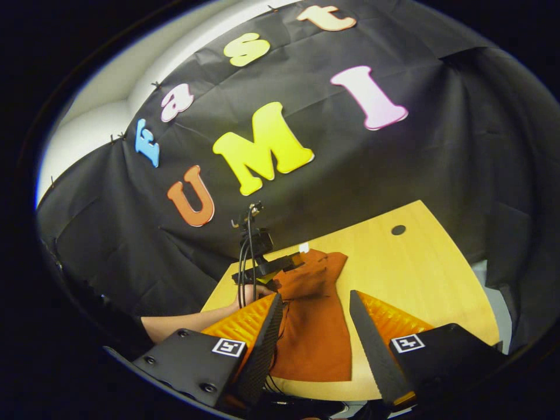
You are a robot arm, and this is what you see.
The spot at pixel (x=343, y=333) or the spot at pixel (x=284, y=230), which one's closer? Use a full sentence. Between the spot at pixel (x=343, y=333) and the spot at pixel (x=284, y=230), the nearer to the camera turns out to be the spot at pixel (x=343, y=333).
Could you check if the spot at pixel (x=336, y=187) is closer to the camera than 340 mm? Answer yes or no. no
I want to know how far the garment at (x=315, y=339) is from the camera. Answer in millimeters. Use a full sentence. As far as I can tell, the garment at (x=315, y=339) is 367 mm from the camera.
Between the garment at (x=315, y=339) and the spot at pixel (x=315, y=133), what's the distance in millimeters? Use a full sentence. The segment joining the garment at (x=315, y=339) and the spot at pixel (x=315, y=133) has a length of 746 mm.
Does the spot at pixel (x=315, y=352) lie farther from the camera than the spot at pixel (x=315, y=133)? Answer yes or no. no
